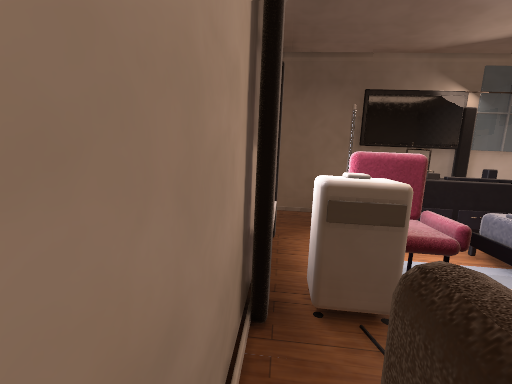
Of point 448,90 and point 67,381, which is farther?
point 448,90

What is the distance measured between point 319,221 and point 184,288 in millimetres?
1182

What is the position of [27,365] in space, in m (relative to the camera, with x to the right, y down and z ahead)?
(-0.192, 0.146, 0.218)

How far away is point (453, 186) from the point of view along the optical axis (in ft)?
12.020

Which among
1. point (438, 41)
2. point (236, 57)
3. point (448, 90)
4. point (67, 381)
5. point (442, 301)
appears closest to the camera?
point (67, 381)

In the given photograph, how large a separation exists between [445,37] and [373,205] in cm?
375.3

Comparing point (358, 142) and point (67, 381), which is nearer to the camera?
point (67, 381)

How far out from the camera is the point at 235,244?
125.5cm

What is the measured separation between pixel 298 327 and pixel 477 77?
5086mm

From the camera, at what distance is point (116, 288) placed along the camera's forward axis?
0.334 metres

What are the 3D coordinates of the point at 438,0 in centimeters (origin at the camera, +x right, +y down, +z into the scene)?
(201.6, -211.6, 286.8)

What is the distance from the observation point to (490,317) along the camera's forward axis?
0.389 m

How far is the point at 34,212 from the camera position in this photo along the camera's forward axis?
0.708 ft

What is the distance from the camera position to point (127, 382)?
1.222 ft

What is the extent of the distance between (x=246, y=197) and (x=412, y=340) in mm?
1150

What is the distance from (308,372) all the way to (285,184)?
3725mm

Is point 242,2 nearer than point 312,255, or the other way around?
point 242,2

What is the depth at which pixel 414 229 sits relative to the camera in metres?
1.818

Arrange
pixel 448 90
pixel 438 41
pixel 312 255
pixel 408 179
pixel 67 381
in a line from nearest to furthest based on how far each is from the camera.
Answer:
pixel 67 381
pixel 312 255
pixel 408 179
pixel 438 41
pixel 448 90

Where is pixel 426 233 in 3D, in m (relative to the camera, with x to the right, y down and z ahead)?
(1.138, 0.277, 1.732)

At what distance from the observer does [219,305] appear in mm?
970

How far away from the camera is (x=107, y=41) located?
11.44 inches

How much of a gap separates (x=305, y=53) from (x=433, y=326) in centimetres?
483.6
